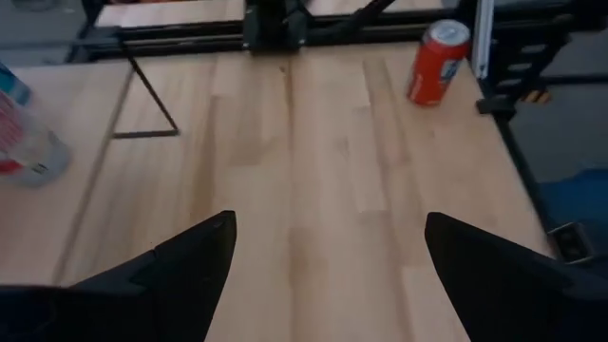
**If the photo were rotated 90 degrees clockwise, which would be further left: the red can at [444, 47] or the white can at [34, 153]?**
the white can

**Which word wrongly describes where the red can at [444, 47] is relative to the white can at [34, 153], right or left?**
left

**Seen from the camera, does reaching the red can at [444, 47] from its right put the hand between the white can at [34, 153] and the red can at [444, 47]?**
no

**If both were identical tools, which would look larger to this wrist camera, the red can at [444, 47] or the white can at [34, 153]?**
the white can

